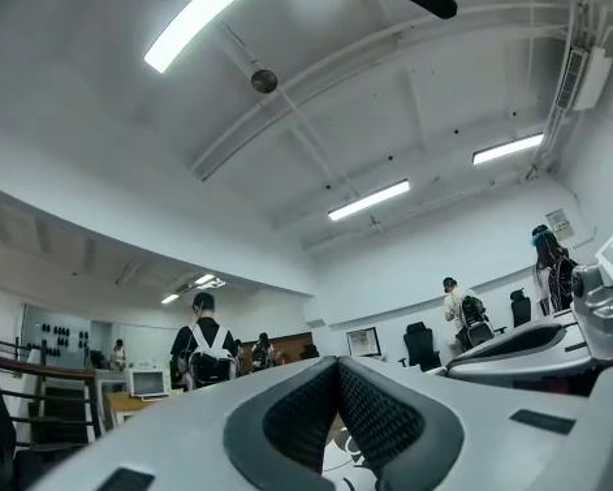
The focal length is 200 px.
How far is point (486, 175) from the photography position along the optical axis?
8.022ft

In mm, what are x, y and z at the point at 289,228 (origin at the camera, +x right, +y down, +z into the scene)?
(-308, -308, 3560)

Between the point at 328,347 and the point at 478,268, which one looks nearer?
the point at 478,268

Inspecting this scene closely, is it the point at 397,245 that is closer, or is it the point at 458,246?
the point at 458,246

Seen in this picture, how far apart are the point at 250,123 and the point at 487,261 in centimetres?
392.5

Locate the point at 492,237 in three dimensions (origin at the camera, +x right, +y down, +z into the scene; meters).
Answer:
(3.100, -0.194, 2.452)

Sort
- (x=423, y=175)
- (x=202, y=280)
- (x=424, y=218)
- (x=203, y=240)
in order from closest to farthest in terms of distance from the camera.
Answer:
(x=203, y=240) < (x=423, y=175) < (x=424, y=218) < (x=202, y=280)

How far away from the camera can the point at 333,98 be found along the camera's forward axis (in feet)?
5.91

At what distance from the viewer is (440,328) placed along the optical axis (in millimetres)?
2590

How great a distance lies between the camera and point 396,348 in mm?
2904

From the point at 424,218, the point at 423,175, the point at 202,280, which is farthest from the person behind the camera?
the point at 202,280

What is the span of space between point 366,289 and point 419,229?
1501 millimetres

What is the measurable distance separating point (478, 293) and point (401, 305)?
1.32m

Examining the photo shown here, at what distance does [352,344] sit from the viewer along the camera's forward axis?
10.183ft

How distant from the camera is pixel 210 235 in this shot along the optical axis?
2.29 meters

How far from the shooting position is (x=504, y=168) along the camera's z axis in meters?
2.26

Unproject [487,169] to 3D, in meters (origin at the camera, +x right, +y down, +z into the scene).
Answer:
(2.973, -1.355, 2.398)

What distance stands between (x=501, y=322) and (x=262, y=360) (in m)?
4.14

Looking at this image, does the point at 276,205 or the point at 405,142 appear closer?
the point at 405,142

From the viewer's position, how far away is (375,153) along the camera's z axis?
2467mm

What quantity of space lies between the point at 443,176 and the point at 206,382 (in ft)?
12.60

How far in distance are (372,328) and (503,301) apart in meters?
2.21

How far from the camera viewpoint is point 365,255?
3684 mm
